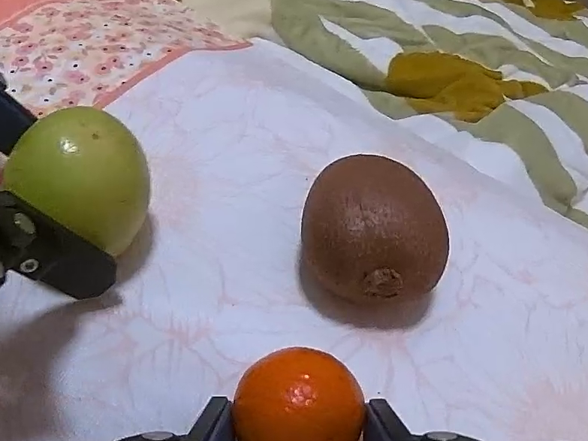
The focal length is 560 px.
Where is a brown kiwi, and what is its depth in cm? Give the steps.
Location: (376, 235)
Endpoints: (301, 228), (447, 228)
Span in the image = 447 - 301 = 146 px
Real span: about 5.0 cm
Depth = focal length * real span / span in the image = 560 * 5.0 / 146 = 19.2 cm
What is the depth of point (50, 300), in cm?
18.2
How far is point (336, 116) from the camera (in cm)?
27.1
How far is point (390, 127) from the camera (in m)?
0.28
